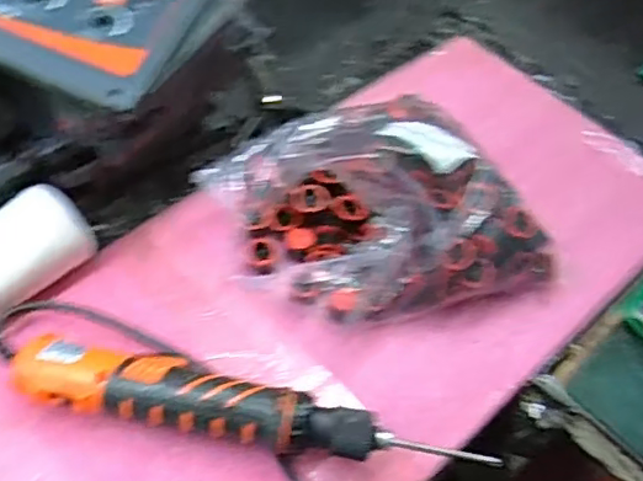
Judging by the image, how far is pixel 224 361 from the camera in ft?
1.599

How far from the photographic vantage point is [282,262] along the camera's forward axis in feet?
1.723

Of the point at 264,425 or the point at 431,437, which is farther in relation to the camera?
the point at 431,437

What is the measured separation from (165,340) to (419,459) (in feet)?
0.637

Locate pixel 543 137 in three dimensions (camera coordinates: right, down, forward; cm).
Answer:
(19.5, -9.0, 62.5)

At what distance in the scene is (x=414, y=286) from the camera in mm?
500

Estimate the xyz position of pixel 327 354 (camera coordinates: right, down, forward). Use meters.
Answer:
(0.004, 0.083, 0.506)

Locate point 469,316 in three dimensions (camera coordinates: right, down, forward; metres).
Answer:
(0.111, 0.057, 0.525)

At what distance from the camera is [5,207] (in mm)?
487

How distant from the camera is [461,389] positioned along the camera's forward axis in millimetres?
499

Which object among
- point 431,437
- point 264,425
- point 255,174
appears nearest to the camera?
point 264,425

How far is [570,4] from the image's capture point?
72.6cm

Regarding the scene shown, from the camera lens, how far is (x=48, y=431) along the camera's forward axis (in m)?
0.444

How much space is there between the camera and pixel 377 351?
0.513 metres

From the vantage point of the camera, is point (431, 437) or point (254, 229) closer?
point (431, 437)

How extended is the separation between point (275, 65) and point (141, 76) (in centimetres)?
25.5

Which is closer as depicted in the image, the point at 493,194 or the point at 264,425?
the point at 264,425

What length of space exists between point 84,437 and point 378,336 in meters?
0.214

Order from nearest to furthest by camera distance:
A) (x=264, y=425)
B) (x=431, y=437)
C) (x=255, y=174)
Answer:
(x=264, y=425) → (x=431, y=437) → (x=255, y=174)

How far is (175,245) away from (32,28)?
17.4 cm

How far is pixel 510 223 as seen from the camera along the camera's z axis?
0.495 meters

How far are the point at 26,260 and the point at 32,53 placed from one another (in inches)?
5.39

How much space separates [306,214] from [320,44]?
216 mm
